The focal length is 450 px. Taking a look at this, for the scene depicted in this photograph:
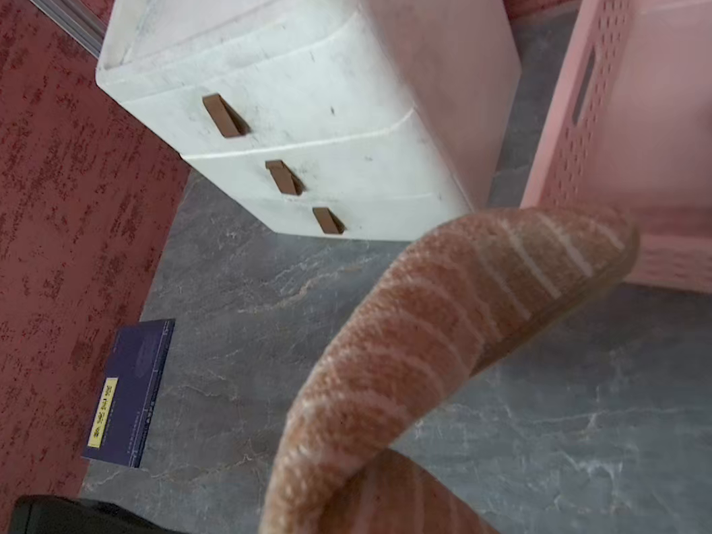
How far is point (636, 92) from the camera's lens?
42.1cm

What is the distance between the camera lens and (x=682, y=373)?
1.053 ft

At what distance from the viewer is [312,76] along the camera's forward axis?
0.976 feet

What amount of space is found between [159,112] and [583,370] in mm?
391

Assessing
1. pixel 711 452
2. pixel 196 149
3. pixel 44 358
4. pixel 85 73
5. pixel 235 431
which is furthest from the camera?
pixel 85 73

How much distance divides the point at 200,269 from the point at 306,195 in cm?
26.2

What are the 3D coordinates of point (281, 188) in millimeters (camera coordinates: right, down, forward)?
(-72, -66, 422)

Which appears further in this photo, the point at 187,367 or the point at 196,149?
the point at 187,367

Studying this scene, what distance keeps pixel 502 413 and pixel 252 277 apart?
13.06 inches

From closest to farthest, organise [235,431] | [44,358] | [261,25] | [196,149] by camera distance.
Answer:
[261,25] < [196,149] < [235,431] < [44,358]

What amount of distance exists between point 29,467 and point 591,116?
2.528ft

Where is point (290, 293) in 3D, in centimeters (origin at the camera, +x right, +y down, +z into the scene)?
(-7.9, 3.0, 52.0)

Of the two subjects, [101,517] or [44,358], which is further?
[44,358]

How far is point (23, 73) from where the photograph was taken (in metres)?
0.582

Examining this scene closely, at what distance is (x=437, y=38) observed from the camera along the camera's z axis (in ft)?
1.127

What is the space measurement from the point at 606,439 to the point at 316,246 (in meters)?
0.326

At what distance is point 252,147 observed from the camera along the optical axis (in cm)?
39.4

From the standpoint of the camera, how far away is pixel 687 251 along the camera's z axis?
0.287 meters

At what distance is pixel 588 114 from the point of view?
1.294ft

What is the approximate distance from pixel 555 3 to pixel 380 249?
0.287 metres

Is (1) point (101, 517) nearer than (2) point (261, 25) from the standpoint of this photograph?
Yes

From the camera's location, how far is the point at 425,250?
0.362 ft

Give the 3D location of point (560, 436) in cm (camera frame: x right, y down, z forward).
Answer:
(14.3, 11.4, 33.6)
